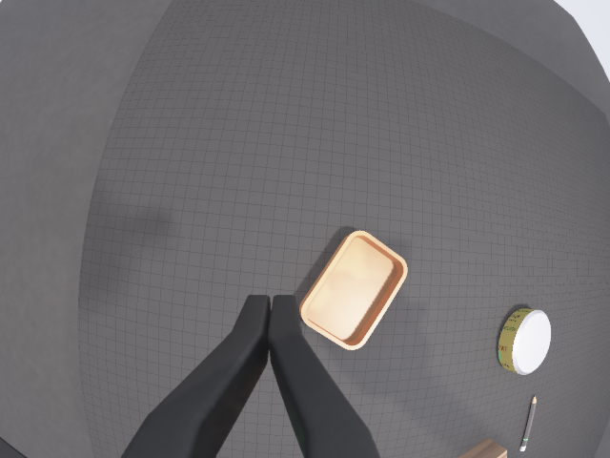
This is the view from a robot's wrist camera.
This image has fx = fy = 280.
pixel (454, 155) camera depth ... 0.303 m
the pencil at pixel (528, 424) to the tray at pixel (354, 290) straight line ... 0.381 m
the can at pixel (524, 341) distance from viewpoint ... 0.241 m
